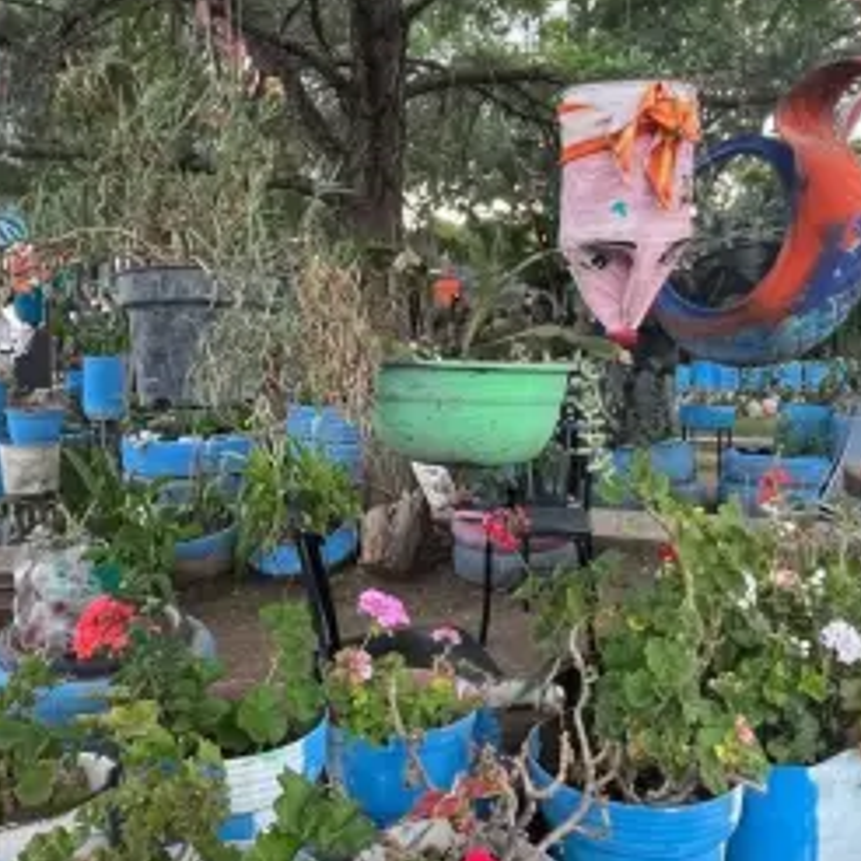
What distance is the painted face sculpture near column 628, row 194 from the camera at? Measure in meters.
~1.172 meters
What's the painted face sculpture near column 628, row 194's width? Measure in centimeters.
~14.3 centimeters
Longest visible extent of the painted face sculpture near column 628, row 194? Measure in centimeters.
~29.5 centimeters
